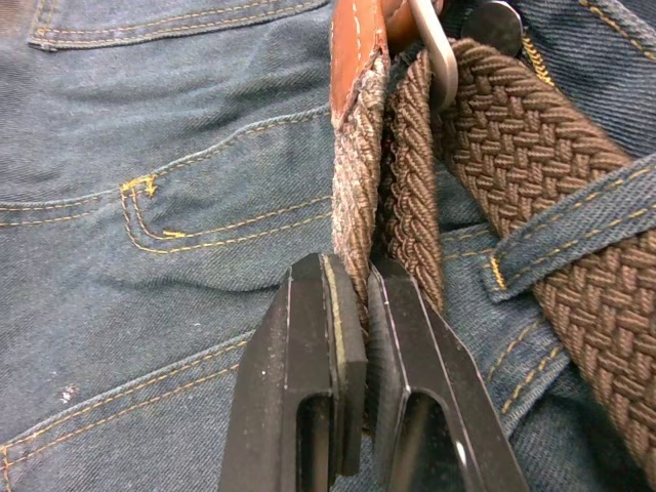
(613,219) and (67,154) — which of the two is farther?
(67,154)

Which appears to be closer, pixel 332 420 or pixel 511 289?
pixel 332 420

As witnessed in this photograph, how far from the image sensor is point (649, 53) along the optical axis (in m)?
0.089

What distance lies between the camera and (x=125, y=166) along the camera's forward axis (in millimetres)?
158

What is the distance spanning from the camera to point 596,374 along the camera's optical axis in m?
0.079

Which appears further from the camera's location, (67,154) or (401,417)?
(67,154)

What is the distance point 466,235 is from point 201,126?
0.105 meters

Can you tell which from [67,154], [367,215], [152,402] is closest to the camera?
[367,215]

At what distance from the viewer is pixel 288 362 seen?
61 millimetres

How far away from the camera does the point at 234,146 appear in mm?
138

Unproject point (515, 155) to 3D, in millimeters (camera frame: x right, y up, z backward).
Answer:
(44, 21, -94)

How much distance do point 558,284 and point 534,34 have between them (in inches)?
2.61

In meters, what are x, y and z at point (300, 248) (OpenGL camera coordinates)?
(-0.008, -0.001, -0.122)

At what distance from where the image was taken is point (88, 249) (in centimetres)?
14.7

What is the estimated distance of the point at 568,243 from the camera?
0.083 meters

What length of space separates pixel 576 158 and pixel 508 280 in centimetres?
3.0

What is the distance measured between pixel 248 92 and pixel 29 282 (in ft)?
0.360

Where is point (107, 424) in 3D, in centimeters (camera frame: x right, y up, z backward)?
(-6.6, -5.4, -12.0)

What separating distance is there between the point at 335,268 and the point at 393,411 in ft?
0.097

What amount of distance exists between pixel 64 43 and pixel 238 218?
0.492ft

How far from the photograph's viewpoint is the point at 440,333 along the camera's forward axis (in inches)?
2.64

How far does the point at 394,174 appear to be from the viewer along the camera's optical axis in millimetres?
91

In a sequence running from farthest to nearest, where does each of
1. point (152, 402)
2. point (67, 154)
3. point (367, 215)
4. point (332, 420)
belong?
point (67, 154)
point (152, 402)
point (367, 215)
point (332, 420)
